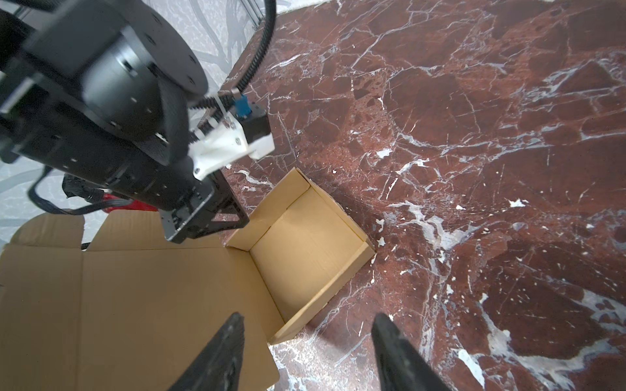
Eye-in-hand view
Would moving the gripper 100 millimetres in its pointing direction leave it still before the box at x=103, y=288?
Options: Yes | No
No
In this wrist-cam shot, is the box right of the fingers?
Options: No | Yes
No
